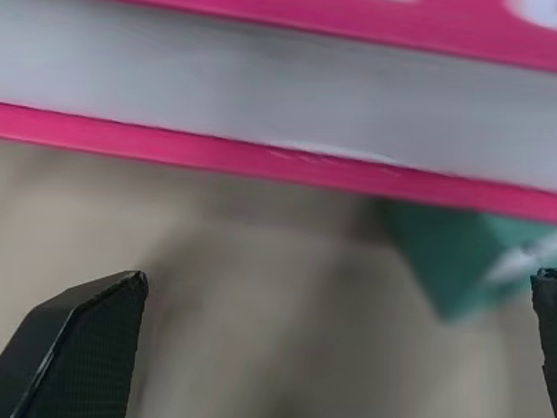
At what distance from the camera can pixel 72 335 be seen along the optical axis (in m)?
0.070

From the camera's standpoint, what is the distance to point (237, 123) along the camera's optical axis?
3.28 inches

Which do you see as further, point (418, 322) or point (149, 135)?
point (418, 322)

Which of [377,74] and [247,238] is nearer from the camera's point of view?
[377,74]

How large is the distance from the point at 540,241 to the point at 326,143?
0.141 ft

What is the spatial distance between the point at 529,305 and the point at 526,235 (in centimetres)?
2.9

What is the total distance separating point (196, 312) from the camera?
0.353 feet

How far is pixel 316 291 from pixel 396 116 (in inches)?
1.81

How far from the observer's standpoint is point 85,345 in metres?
0.073

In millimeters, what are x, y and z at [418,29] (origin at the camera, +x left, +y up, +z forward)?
(-17, 22, 68)

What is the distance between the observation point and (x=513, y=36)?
0.069 m

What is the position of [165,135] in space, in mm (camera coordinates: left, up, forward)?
(17, 11, 87)

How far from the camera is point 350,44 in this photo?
0.225 feet

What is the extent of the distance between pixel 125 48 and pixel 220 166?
0.84 inches

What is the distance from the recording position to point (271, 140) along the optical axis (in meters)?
0.086

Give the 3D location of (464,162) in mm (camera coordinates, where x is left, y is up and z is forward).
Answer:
(-28, 7, 84)

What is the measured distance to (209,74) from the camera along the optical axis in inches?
2.98

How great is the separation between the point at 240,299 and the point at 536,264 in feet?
0.188

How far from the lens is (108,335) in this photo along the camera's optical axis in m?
0.081

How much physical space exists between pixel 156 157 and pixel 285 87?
2.3cm
